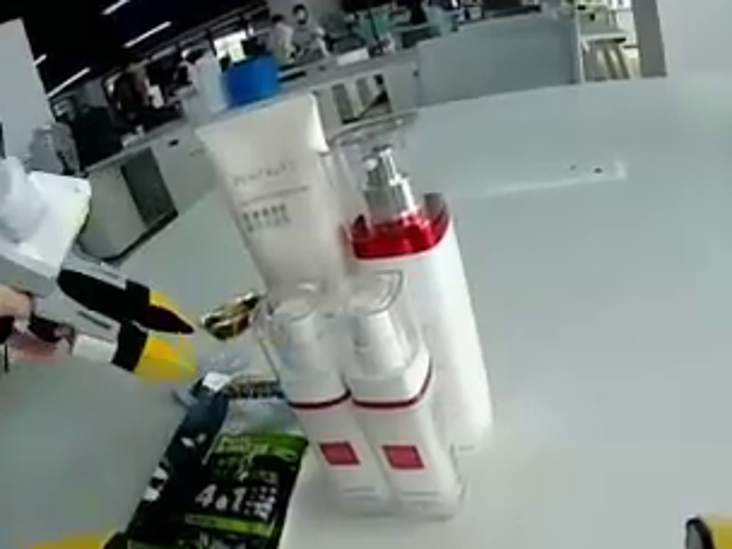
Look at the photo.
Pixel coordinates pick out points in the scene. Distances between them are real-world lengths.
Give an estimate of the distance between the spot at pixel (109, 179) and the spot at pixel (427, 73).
It's about 297.6 cm.
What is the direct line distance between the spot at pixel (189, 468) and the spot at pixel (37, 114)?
Around 469.0 cm.
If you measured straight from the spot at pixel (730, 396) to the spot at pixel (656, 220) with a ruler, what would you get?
Looks like 22.4 cm.
